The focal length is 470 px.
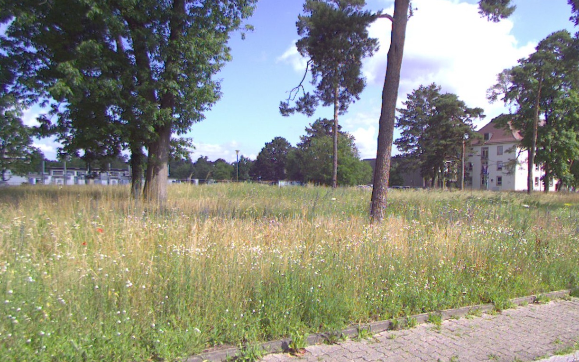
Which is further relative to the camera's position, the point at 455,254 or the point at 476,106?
the point at 476,106

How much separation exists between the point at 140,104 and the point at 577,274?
20.3 m

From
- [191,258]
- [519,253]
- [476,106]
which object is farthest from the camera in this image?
[476,106]

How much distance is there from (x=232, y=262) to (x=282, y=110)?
10.9m

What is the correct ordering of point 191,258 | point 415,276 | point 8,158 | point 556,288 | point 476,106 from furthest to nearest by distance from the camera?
point 8,158 > point 476,106 > point 556,288 > point 415,276 > point 191,258

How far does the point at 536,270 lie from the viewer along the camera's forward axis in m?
6.70

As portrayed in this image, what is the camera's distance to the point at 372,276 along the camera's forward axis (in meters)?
5.63

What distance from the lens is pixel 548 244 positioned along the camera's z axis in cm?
727

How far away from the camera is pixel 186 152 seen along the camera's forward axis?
28.0 meters

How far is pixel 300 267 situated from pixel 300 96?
1026cm

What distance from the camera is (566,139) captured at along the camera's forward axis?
5941 centimetres

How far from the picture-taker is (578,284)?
660 centimetres

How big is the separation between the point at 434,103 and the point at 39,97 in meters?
53.2

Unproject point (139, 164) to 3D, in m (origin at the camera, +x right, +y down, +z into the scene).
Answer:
(-9.49, -1.00, 29.69)

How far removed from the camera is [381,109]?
15.6 meters

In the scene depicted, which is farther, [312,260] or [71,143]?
[71,143]

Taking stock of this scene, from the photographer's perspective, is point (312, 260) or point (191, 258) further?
point (312, 260)

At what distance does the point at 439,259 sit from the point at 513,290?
3.52 feet

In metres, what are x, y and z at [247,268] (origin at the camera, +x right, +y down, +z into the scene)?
(-0.41, 0.83, 4.60)

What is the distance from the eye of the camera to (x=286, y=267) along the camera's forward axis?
493cm

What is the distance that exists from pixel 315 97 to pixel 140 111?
38.1 feet

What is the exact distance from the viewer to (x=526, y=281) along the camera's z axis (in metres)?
6.28

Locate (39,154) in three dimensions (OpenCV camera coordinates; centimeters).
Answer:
(-3898, -384, 7354)
